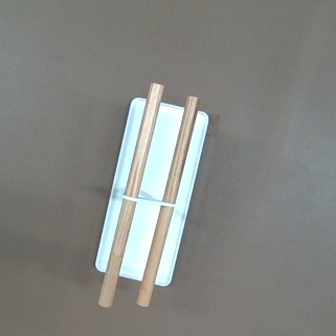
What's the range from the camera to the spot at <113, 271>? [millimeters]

~420 mm

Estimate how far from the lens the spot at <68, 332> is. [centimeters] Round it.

~54 cm

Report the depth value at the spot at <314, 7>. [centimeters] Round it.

~56 cm

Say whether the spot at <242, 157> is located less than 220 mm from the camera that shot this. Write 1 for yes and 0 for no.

0

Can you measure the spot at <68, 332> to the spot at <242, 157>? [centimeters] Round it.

~34 cm

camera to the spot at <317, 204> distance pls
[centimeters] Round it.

~56 cm

